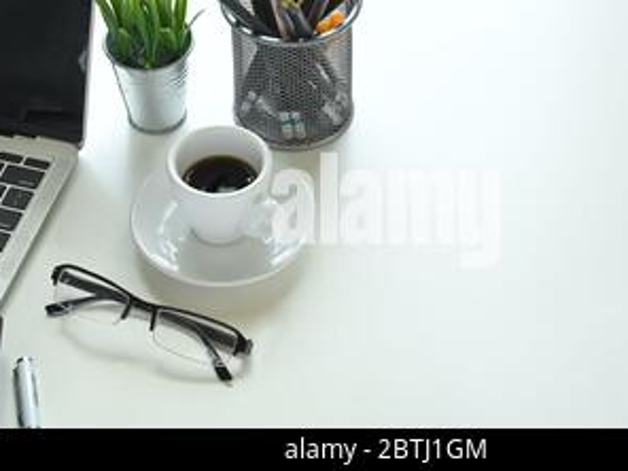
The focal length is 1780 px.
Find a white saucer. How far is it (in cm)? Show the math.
Position in the image: (196, 253)
Edges: (132, 217), (272, 274)
Size in the image = √((272 - 132)² + (274 - 217)²) = 151 px
Real size ≈ 10.6 cm
Depth = focal length · real size / size in the image = 1780 · 10.6 / 151 = 125.0 cm
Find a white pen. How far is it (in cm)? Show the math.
Position in the image: (26, 393)
Edges: (22, 357), (30, 427)
Size in the image = √((30 - 22)² + (427 - 357)²) = 70 px
Real size ≈ 4.6 cm
Depth = focal length · real size / size in the image = 1780 · 4.6 / 70 = 117.0 cm
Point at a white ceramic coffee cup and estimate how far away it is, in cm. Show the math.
Position in the image: (221, 204)
Edges: (215, 128), (228, 242)
Size in the image = √((228 - 215)² + (242 - 128)²) = 115 px
Real size ≈ 8.0 cm
Depth = focal length · real size / size in the image = 1780 · 8.0 / 115 = 123.8 cm
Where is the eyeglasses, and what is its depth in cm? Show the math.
Position in the image: (162, 319)
Edges: (51, 278), (247, 355)
Size in the image = √((247 - 51)² + (355 - 278)²) = 211 px
Real size ≈ 14.3 cm
Depth = focal length · real size / size in the image = 1780 · 14.3 / 211 = 120.6 cm
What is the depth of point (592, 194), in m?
1.298
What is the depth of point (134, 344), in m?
1.207
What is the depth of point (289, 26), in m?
1.251
